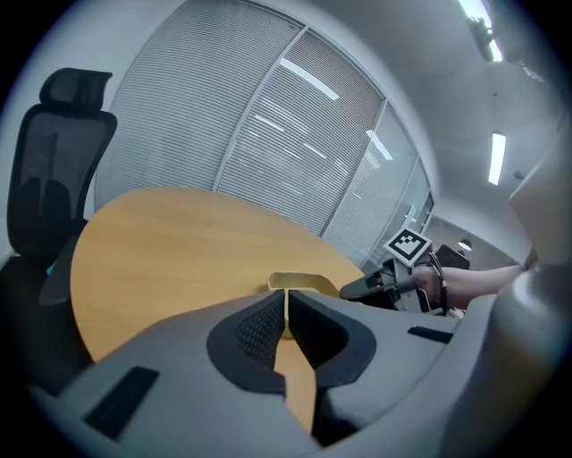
Looking at this photo, would you say the container at (304,282) is nearer to the camera than the surface at (332,138)?
Answer: Yes.
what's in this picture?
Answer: a fisheye view from a gripper over a light wood-colored table in an office, with a shallow yellowish tray on it, a black chair on the left, blinds behind glass panels, and a person's arm on the right by a device with a square black-and-white marker.
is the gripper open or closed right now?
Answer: open, at least partly
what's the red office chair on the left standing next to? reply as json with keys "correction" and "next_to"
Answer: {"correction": "the office chair on the left is black, not red", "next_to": "a wooden-looking table"}
